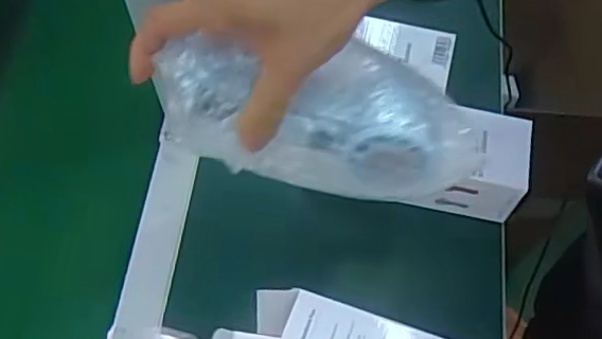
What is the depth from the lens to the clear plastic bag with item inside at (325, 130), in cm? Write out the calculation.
Edge pixels: (164, 113), (468, 122)
Real size across the line of sight ≈ 18.3 cm
Size in pixels = sqrt((468 - 164)^2 + (122 - 113)^2) = 304 px
Focal length ≈ 620 px
Depth = focal length * real size / size in pixels = 620 * 18.3 / 304 = 37.3 cm
